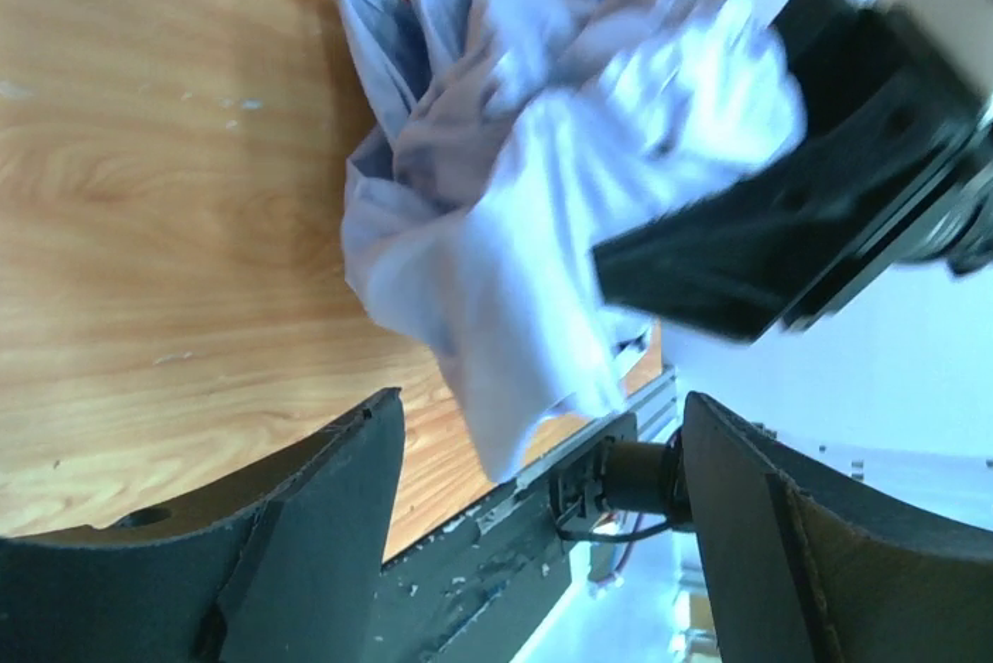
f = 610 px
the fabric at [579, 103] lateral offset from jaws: 0.9 cm to the right
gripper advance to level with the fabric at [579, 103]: 5.7 cm
